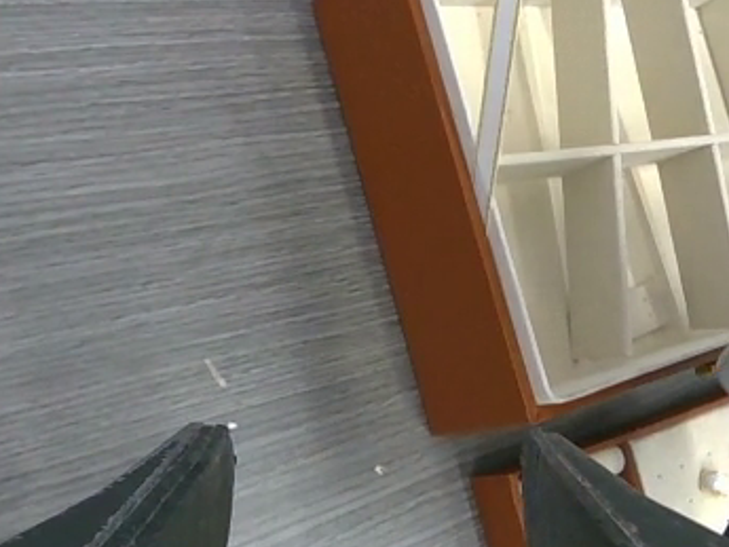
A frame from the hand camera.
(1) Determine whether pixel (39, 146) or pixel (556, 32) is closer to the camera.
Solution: pixel (39, 146)
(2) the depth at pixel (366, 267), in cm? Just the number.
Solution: 30.6
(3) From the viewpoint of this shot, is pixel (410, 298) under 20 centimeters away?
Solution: No
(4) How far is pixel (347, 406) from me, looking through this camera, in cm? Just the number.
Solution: 28.8
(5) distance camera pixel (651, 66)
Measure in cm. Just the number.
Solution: 36.0
